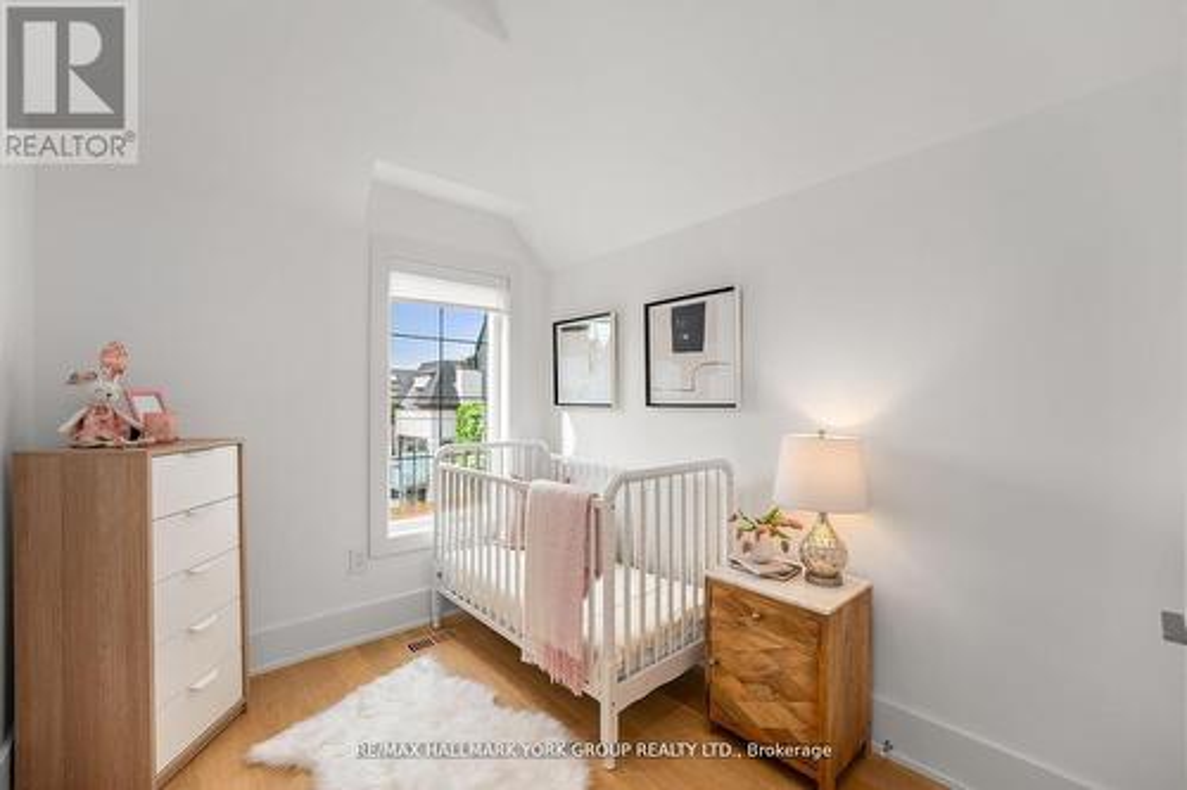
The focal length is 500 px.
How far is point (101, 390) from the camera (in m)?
1.61
